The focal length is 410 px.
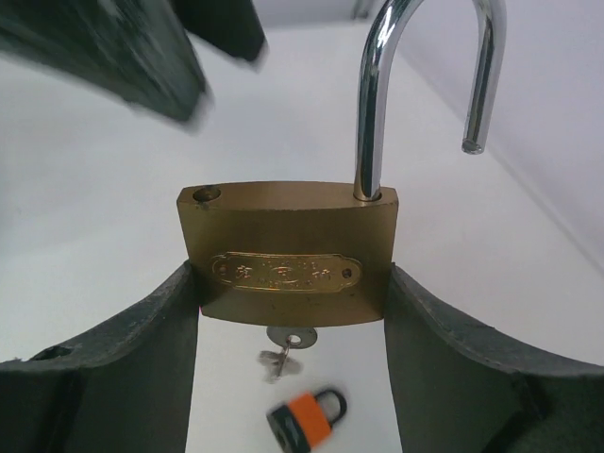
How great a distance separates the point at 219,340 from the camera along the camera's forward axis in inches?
15.08

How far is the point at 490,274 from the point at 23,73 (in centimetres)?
63.2

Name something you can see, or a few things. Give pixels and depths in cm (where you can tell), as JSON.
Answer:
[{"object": "silver key", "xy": [288, 337]}, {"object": "brass padlock", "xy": [285, 247], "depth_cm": 11.9}]

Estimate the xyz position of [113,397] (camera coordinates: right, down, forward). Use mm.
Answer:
(-31, 29, 67)

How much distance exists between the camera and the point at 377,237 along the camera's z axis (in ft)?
0.392

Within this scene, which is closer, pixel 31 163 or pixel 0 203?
pixel 0 203

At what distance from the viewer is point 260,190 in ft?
0.418

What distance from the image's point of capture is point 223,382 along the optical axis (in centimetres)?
36.3

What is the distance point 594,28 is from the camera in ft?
1.734

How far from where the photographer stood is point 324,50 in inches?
27.35

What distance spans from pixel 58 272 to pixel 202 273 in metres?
0.314

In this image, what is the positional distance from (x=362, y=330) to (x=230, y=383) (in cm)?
14.8

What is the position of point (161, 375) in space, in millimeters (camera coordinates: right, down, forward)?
(-31, 33, 91)

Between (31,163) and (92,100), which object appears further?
(92,100)

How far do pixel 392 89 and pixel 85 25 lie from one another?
0.656m

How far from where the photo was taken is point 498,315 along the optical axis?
0.493m

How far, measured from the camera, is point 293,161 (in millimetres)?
534

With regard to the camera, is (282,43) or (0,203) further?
(282,43)
